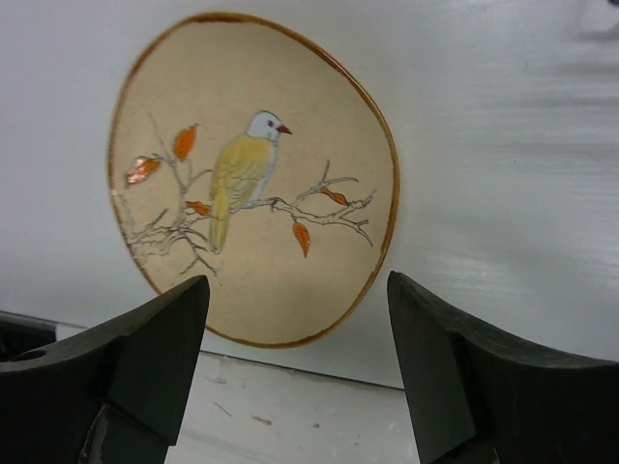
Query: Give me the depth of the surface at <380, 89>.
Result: I'd say 194 mm.
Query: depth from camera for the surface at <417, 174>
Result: It's about 200 mm away.
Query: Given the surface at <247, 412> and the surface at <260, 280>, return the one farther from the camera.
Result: That's the surface at <247, 412>.
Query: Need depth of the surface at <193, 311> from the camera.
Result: It's about 131 mm away.
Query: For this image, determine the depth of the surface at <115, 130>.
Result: About 247 mm from the camera.
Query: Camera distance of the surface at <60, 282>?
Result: Looks like 338 mm.
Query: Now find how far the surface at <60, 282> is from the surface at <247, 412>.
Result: Looks like 204 mm.
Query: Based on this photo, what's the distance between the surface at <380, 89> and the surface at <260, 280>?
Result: My estimate is 137 mm.
